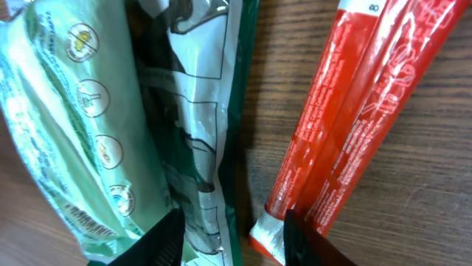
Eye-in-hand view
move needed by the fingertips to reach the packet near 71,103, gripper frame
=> left 6 centimetres; up 5 centimetres; forward 1 centimetre
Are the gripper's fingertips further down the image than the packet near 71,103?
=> yes
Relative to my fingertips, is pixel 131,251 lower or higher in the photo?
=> lower
